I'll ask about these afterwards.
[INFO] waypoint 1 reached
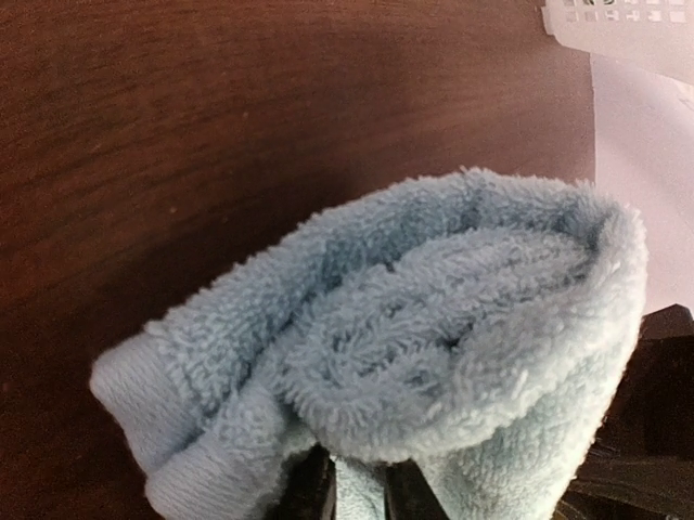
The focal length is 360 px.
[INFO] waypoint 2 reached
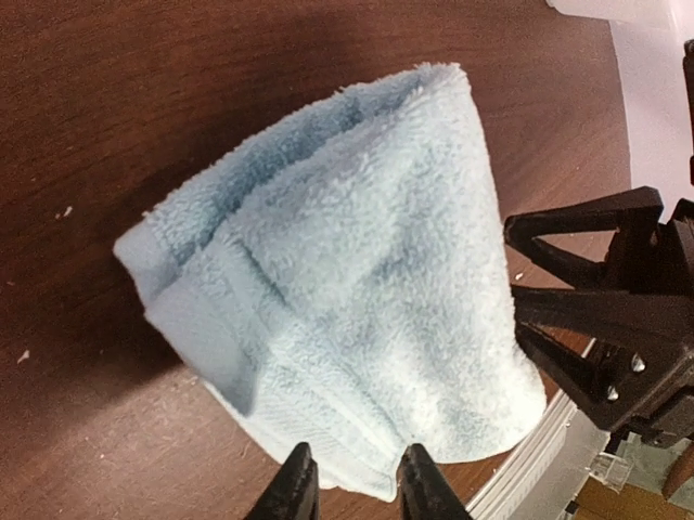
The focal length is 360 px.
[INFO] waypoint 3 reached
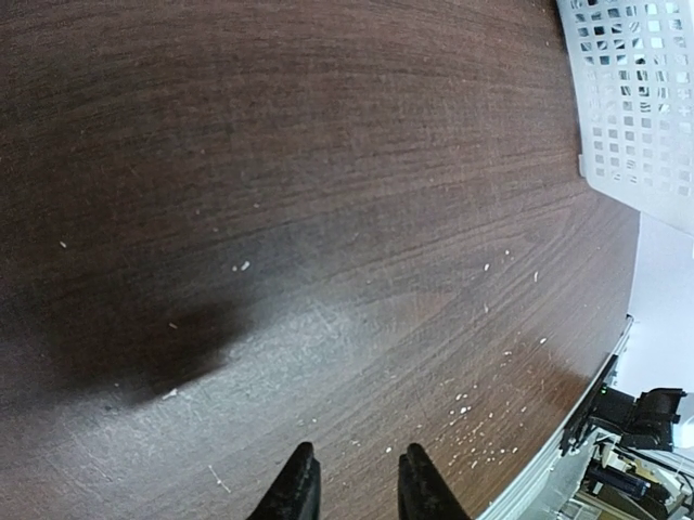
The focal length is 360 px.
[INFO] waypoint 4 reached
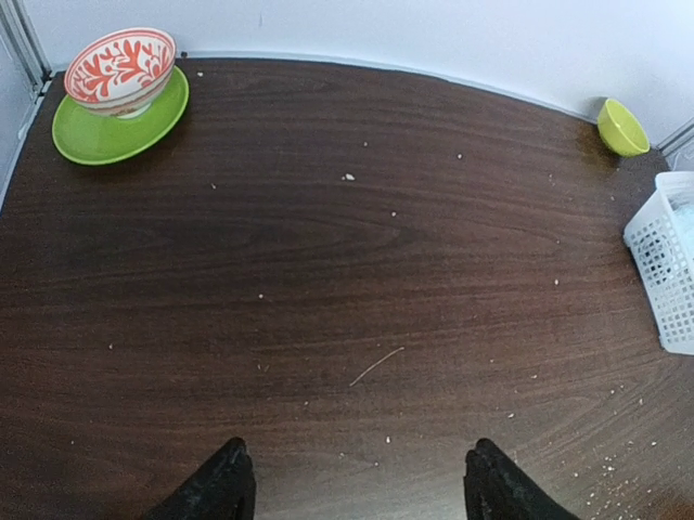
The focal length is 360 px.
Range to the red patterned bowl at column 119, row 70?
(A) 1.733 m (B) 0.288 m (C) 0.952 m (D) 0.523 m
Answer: B
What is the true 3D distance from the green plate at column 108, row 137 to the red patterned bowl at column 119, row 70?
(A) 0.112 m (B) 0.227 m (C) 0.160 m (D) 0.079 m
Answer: D
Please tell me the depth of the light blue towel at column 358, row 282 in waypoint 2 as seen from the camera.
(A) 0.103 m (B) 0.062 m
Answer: A
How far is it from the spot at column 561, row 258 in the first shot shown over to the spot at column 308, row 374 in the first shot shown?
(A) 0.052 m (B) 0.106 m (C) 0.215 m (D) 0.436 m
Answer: A
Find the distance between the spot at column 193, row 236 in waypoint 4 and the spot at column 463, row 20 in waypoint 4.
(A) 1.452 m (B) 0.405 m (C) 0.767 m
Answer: B
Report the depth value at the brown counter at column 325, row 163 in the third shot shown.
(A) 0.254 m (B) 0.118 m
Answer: B
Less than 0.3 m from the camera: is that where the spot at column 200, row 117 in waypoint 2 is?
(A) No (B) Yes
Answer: B
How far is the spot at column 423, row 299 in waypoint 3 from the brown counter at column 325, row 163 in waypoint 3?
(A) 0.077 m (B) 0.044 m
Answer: A
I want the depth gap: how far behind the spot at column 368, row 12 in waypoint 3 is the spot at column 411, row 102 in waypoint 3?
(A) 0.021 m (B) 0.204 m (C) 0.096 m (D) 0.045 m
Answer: A
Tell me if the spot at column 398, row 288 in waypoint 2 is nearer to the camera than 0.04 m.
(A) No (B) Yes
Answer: A
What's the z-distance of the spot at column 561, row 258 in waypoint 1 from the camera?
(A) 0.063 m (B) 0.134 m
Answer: A
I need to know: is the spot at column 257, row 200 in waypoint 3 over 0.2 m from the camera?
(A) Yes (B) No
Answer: B
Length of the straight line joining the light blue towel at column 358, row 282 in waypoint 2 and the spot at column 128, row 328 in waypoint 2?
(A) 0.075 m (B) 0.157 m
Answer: A
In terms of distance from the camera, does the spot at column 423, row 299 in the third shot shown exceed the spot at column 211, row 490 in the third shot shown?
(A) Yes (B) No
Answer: A
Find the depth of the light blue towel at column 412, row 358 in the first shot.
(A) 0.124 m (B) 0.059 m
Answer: B
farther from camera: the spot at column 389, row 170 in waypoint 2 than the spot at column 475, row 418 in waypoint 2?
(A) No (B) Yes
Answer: A
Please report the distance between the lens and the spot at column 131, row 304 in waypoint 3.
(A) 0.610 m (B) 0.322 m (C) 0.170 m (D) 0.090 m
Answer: D
